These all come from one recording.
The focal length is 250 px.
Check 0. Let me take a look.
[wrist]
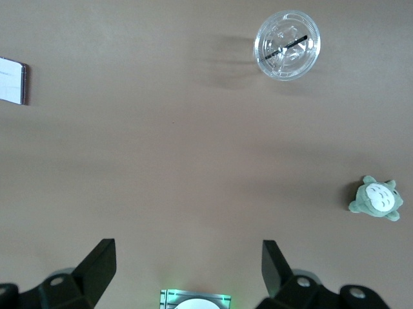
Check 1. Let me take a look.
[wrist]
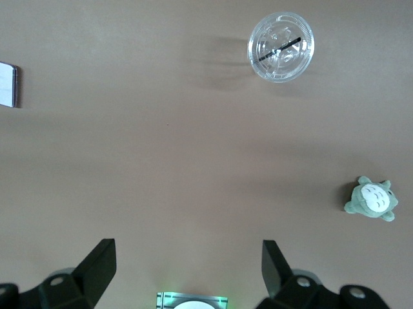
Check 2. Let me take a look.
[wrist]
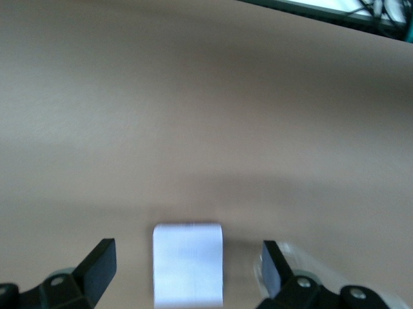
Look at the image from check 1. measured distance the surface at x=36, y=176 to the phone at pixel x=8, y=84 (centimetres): 21
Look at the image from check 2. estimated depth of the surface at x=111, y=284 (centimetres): 28
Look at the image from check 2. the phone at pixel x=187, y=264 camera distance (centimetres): 27
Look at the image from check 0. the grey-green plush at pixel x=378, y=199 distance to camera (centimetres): 53
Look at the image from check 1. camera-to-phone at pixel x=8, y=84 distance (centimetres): 51
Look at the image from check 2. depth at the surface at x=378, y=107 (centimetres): 30
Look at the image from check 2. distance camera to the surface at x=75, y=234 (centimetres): 27
